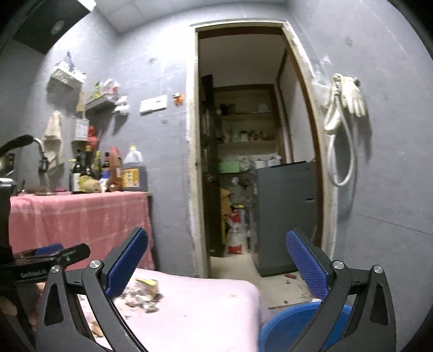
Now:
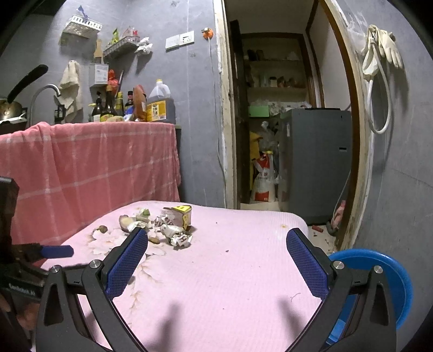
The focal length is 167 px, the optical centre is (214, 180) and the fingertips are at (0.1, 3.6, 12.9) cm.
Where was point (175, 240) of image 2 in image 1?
[145, 306]
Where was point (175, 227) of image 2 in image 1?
[146, 297]
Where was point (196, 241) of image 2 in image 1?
[163, 307]
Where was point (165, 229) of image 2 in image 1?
[138, 298]
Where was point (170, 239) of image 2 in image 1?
[142, 305]
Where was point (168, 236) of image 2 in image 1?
[141, 303]
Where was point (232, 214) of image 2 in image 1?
[192, 283]
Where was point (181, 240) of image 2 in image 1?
[151, 307]
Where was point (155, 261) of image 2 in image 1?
[132, 321]
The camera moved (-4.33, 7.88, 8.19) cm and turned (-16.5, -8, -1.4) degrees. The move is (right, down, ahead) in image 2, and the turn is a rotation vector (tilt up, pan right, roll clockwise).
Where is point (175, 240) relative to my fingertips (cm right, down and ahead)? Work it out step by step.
Same point in image 1: (145, 306)
Lens distortion: too large to triangulate
Depth ≈ 24.9 cm
Right of the camera ≈ -6.3 cm
Down from the camera ≈ 9.5 cm
From the fingertips = (right, down, depth) - fingertips = (-6.3, 9.5, 24.9) - (0.1, 3.6, 12.9) = (-6.4, 5.9, 12.0) cm
Would closing now pinch that exact spot? no
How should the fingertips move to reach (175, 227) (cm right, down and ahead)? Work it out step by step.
Same point in image 1: (146, 297)
Lens distortion: too large to triangulate
Depth ≈ 26.5 cm
Right of the camera ≈ -6.5 cm
Down from the camera ≈ 7.9 cm
From the fingertips = (right, down, depth) - fingertips = (-6.5, 7.9, 26.5) - (0.1, 3.6, 12.9) = (-6.6, 4.3, 13.6) cm
Would closing now pinch that exact spot? no
